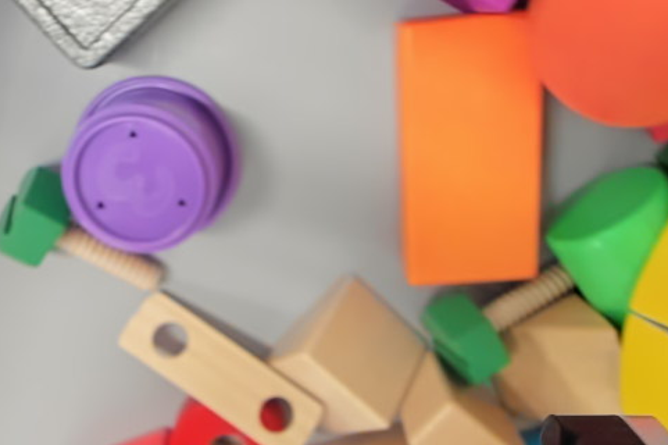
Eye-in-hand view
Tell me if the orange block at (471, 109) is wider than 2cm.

Yes

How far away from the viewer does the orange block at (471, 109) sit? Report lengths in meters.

0.23m from the camera.

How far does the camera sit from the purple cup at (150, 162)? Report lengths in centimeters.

I'd say 22cm.

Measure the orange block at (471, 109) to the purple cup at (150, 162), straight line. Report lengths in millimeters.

About 107mm, straight-line.

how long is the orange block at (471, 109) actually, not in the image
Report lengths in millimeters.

Probably 90mm.

